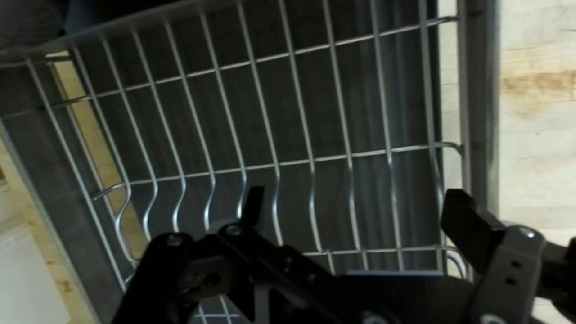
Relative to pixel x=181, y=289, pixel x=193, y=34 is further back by 0.172 m.
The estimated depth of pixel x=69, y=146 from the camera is 0.278 m.
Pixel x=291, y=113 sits 0.268 m from the camera.
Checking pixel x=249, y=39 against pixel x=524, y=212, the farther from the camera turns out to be pixel x=524, y=212.
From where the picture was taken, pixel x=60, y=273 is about 0.463 m away.
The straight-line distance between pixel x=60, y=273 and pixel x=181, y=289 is 0.489 m.
